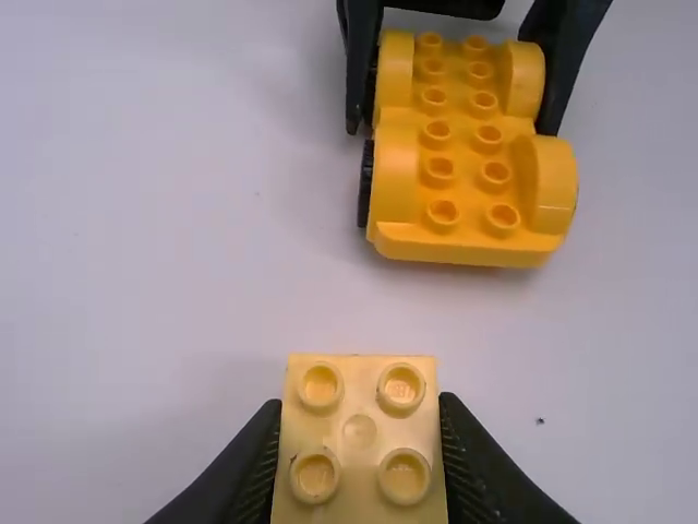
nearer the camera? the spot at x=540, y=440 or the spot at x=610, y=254 spot at x=540, y=440
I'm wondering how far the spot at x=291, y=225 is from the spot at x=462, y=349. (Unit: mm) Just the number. 65
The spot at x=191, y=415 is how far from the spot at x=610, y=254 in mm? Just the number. 135
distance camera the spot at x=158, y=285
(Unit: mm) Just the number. 123
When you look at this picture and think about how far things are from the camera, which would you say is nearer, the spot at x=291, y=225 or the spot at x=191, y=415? spot at x=191, y=415
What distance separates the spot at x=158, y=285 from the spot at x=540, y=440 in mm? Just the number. 112
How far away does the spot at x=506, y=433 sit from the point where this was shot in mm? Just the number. 107
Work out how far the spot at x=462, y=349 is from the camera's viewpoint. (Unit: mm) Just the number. 118
